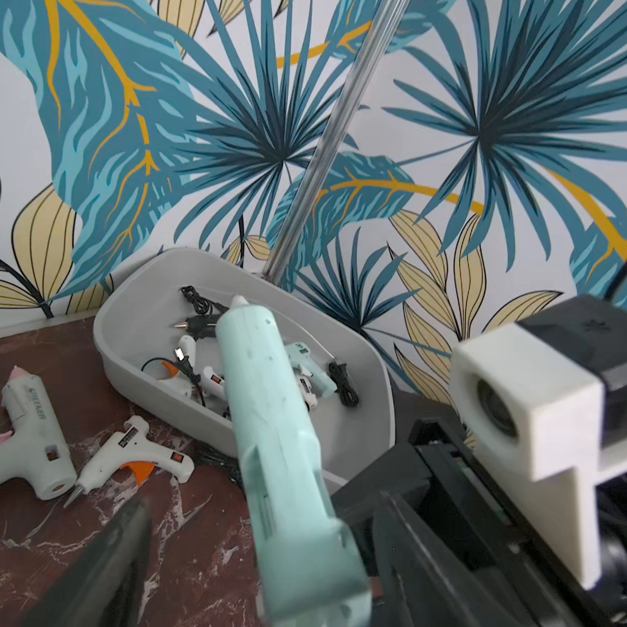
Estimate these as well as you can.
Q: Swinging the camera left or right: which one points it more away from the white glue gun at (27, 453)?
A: right
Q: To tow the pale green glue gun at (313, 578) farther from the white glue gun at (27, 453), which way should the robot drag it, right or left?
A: right
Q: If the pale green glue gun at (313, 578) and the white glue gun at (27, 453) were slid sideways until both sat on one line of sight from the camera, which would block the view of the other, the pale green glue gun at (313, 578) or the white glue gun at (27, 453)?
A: the pale green glue gun
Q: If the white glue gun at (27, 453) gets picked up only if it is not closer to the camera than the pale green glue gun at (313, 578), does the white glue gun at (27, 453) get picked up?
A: yes
